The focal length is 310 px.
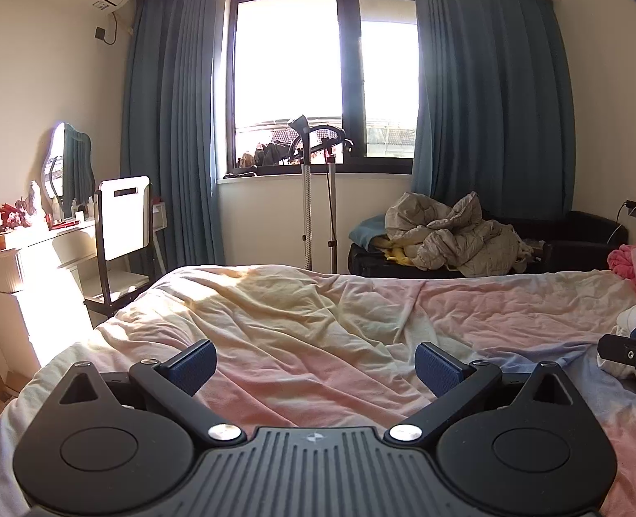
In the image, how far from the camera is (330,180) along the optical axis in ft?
4.605

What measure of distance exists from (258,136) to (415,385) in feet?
6.318

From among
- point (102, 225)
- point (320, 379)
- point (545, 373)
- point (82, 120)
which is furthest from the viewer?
point (82, 120)

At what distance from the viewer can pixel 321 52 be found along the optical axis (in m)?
1.689

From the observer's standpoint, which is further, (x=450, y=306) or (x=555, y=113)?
(x=555, y=113)

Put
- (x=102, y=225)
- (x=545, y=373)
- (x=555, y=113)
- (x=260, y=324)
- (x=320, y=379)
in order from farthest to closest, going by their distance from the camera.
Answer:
(x=555, y=113) → (x=102, y=225) → (x=260, y=324) → (x=320, y=379) → (x=545, y=373)

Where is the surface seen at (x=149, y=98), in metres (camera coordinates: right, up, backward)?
(-1.067, 1.033, -1.567)

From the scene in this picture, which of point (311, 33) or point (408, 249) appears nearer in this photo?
point (408, 249)

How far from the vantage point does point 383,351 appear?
1.396 feet

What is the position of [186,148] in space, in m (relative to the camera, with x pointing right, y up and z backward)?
(-0.783, 0.665, -1.646)

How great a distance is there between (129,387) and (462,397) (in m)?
0.096

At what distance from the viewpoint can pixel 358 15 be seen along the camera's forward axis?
1.557 metres

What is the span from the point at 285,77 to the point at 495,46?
140.0 cm

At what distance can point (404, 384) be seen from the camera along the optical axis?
344 mm

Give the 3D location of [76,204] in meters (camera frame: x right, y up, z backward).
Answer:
(-1.301, 0.308, -1.272)

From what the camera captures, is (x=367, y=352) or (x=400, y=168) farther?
(x=400, y=168)

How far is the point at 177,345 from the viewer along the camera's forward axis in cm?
37.6

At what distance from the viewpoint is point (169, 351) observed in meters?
0.361

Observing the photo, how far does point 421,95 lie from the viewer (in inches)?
59.53

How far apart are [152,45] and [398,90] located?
165.8 cm

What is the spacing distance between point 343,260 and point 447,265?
0.645 meters

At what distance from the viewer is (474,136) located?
153.6 centimetres

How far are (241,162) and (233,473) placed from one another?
209.5cm
